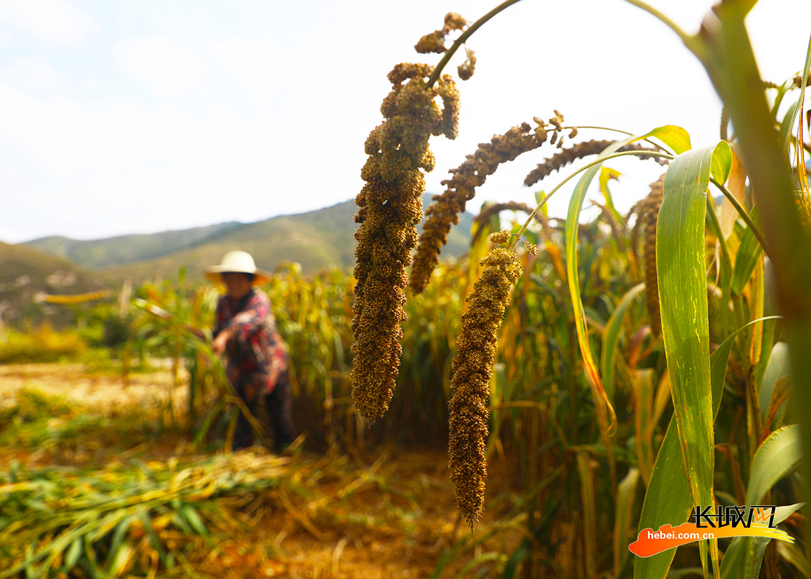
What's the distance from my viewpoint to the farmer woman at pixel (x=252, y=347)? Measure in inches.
152.6 inches
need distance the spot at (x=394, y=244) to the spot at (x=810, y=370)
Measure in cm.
73.2 centimetres
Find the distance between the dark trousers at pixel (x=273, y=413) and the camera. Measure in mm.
3981 millimetres
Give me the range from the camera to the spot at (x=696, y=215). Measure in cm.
98.2 centimetres
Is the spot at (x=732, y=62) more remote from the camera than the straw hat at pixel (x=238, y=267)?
No
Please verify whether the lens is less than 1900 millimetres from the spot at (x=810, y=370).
Yes
